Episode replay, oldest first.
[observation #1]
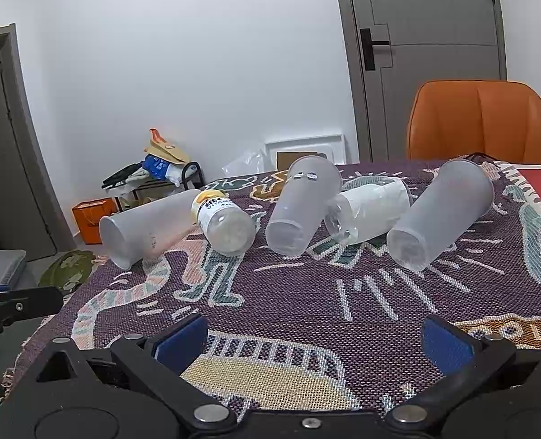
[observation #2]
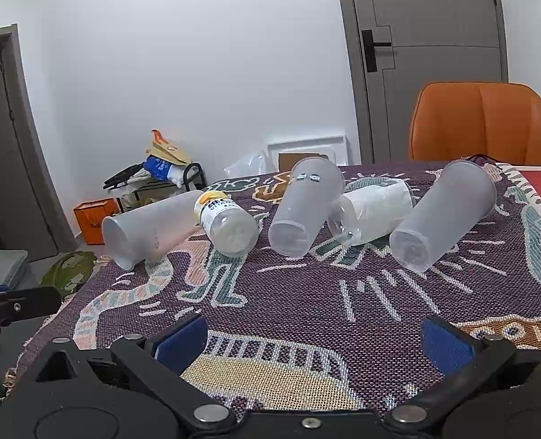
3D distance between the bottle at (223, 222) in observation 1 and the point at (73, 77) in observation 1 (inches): 93.0
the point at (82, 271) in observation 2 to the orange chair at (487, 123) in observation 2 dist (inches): 97.3
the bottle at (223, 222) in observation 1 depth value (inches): 16.3
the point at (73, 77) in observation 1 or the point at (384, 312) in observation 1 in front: point at (384, 312) in observation 1
